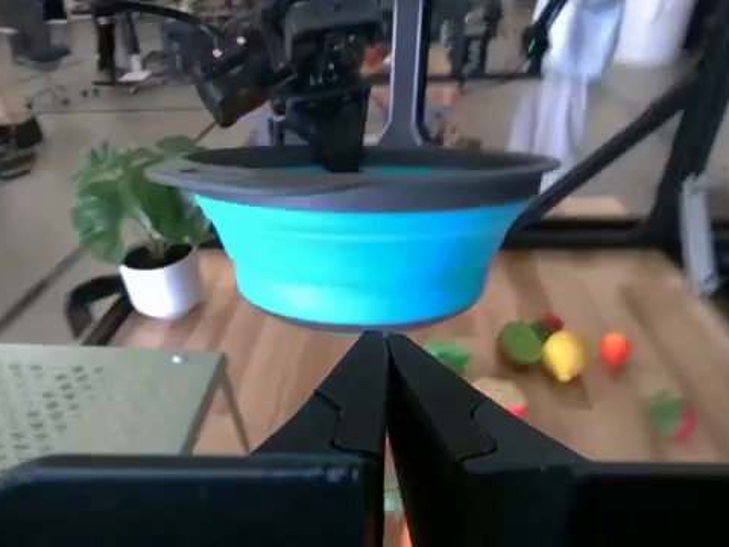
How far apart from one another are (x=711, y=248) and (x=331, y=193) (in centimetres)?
66.5

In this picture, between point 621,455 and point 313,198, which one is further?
point 621,455

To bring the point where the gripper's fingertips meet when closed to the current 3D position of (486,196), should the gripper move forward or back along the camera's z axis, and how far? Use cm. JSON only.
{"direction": "forward", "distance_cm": 8.9}

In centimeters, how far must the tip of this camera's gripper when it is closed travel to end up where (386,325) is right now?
12.0

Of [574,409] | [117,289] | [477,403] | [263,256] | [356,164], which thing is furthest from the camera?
[117,289]

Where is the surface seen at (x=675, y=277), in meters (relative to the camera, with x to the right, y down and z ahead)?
(0.415, 0.005, 0.678)

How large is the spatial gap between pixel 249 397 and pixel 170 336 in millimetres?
158

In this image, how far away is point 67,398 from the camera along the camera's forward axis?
305 mm

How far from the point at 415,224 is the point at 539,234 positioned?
0.601 m

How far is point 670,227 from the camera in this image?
0.710 meters

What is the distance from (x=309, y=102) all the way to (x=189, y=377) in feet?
0.664

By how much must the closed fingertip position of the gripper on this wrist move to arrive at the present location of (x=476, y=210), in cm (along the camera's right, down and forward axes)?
(4.1, -4.6, 9.2)

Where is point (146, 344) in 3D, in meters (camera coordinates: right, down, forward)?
(-0.269, 0.087, 0.590)

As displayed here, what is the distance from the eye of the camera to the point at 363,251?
202 mm

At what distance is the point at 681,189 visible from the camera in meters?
0.677

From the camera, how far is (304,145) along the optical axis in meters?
0.361

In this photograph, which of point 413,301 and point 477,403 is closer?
point 477,403

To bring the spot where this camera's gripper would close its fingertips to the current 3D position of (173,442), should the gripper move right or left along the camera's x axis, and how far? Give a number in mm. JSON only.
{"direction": "left", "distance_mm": 114}

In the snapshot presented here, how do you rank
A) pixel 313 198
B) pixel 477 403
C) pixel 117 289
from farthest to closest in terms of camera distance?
pixel 117 289 > pixel 313 198 > pixel 477 403

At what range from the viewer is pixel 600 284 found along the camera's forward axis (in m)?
0.665

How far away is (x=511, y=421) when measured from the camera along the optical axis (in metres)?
0.068

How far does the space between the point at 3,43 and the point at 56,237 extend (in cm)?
292.5

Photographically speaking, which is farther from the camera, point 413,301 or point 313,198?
point 413,301

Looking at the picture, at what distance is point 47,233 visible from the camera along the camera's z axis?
3.073m

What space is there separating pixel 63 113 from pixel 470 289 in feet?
20.308

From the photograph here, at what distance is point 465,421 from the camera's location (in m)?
0.068

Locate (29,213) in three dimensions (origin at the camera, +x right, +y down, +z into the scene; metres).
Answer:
(-2.373, -0.425, 3.326)
